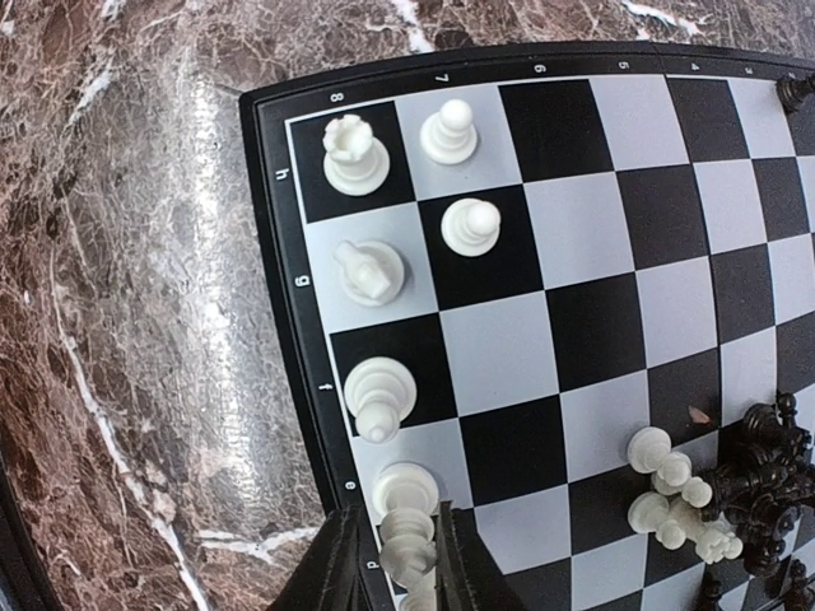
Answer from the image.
gripper advance to level with the board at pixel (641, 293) (inches) ... 2.0
the board left/right of gripper ... right
Camera frame vertical offset sign from the gripper axis for the board ... up
